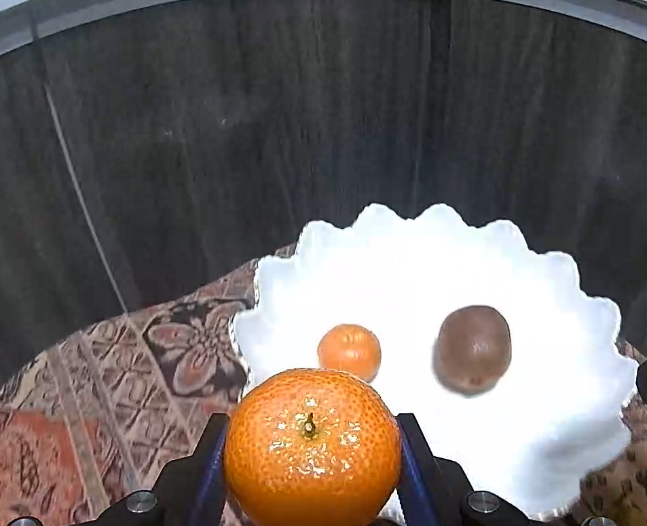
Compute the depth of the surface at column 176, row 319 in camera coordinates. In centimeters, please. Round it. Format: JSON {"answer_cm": 35}
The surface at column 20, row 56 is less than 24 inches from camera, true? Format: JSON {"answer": true}
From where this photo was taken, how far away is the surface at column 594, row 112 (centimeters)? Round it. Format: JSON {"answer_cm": 33}
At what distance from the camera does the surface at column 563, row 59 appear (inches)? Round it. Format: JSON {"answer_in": 13}
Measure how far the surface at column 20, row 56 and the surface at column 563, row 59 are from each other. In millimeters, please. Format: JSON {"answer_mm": 497}
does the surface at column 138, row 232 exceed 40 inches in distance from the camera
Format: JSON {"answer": false}
